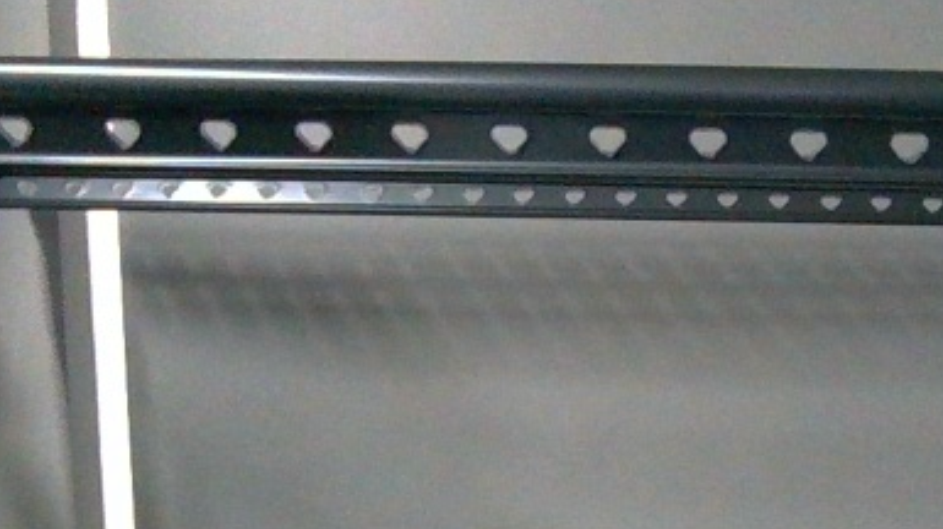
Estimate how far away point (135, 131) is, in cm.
55.9
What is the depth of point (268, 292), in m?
1.271
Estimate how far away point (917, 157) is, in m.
0.533
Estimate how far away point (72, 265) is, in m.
1.245
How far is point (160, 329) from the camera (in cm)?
133.2
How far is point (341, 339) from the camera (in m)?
1.263
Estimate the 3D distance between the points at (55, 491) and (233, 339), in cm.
31.3
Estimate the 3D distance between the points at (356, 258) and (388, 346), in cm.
18.9
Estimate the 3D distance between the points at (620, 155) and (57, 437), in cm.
106.2
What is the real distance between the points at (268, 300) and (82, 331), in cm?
26.1
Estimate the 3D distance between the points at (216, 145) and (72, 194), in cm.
67.9
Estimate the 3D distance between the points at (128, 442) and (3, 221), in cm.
36.9
